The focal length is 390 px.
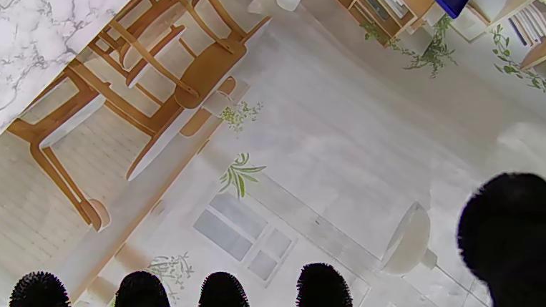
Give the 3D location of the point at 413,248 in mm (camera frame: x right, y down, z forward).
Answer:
(245, 168, 697)

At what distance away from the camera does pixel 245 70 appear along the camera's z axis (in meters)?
0.723

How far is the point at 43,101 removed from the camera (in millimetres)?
552

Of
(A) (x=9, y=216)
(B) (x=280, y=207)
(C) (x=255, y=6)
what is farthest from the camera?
(C) (x=255, y=6)

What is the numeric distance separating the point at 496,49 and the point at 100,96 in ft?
2.874

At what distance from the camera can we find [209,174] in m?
0.632

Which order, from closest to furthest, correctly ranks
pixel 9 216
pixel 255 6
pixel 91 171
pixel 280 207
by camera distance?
pixel 9 216, pixel 91 171, pixel 280 207, pixel 255 6

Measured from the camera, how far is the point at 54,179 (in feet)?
1.779

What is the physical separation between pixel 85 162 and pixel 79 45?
0.711 feet

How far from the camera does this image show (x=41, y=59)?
367 millimetres

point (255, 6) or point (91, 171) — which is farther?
point (255, 6)

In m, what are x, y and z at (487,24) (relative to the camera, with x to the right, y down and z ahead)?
(0.487, -0.292, 0.954)

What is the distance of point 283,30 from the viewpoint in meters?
0.775

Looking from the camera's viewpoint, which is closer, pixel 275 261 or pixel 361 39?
pixel 275 261

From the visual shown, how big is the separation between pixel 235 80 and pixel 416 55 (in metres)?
0.412

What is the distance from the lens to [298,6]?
798 millimetres

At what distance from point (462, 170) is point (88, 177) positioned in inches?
26.84

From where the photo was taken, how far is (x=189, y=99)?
2.197 ft

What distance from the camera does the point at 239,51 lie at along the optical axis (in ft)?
2.391

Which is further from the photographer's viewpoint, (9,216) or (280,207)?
(280,207)

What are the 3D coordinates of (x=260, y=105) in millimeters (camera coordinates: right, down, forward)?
(-24, -84, 706)

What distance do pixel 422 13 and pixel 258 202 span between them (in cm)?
55.9

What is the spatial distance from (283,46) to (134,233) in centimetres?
44.1
